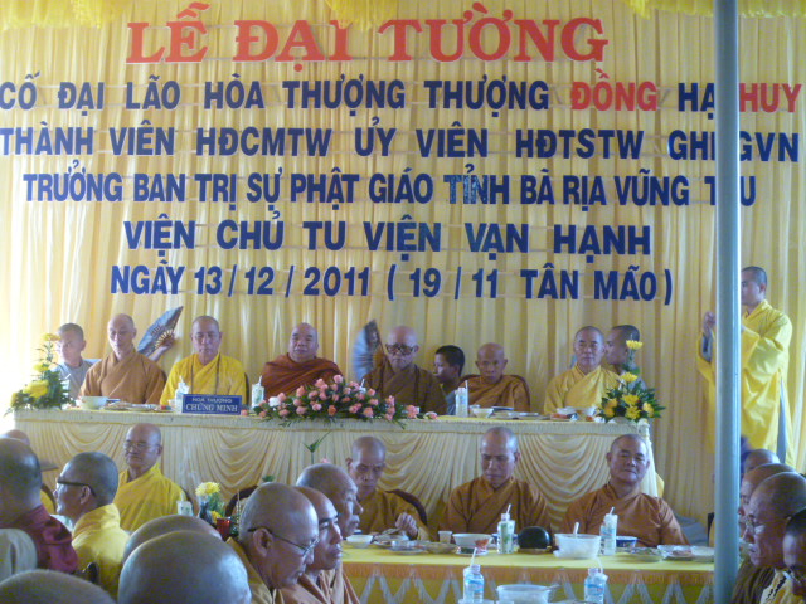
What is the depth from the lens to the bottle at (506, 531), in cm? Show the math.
Edges: (508, 510), (509, 553)
Actual span across the line of sight ≈ 18.0 cm
Span in pixels = sqrt((509 - 508)^2 + (553 - 510)^2) = 43 px
Focal length ≈ 1440 px
Depth = focal length * actual span / span in pixels = 1440 * 18.0 / 43 = 602.8 cm
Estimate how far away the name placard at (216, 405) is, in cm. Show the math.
Edges: (182, 403), (243, 405)
Actual span across the line of sight ≈ 32.7 cm
Span in pixels = sqrt((243 - 182)^2 + (405 - 403)^2) = 61 px
Depth = focal length * actual span / span in pixels = 1440 * 32.7 / 61 = 771.9 cm
